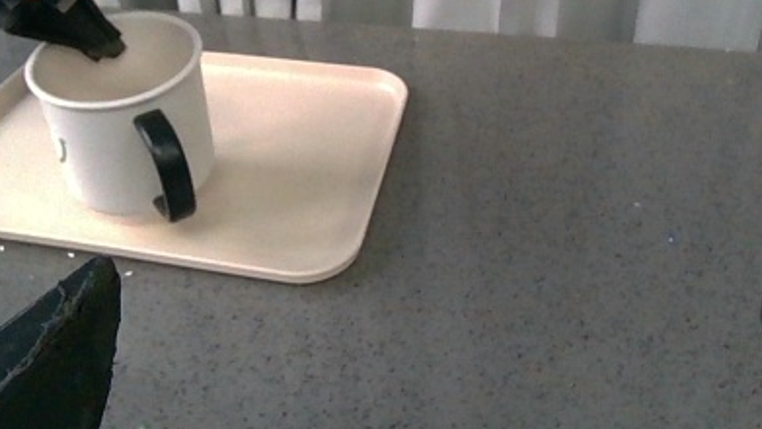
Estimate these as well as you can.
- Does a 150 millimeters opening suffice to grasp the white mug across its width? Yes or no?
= yes
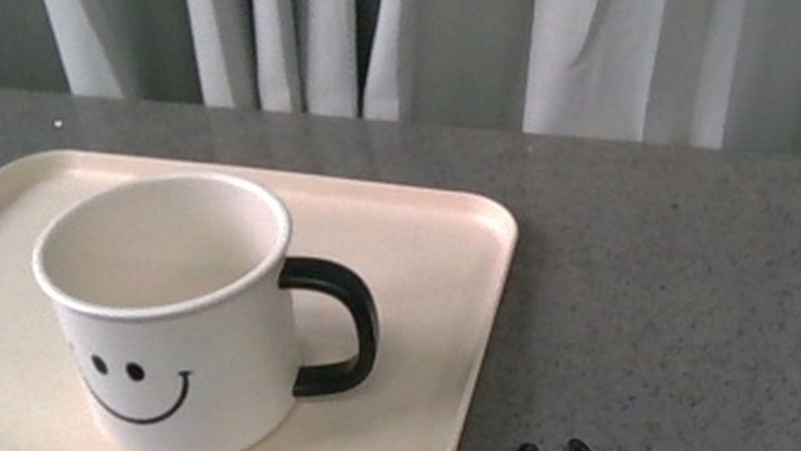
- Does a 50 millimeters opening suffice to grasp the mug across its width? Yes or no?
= no
